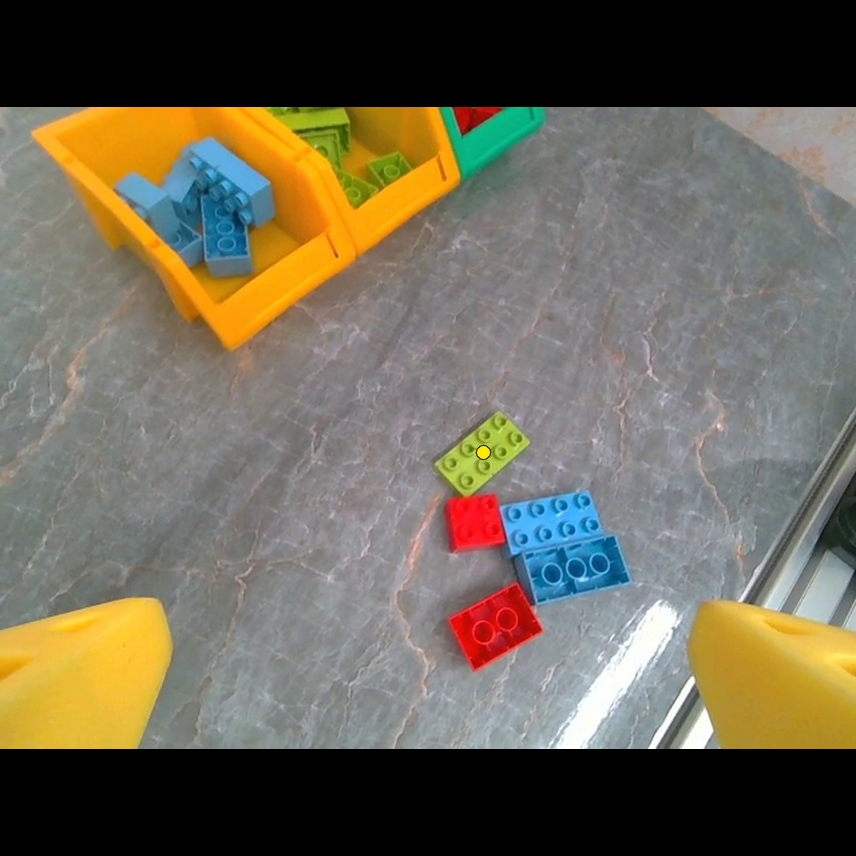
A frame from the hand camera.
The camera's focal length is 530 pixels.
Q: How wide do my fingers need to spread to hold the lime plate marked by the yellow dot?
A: 34mm
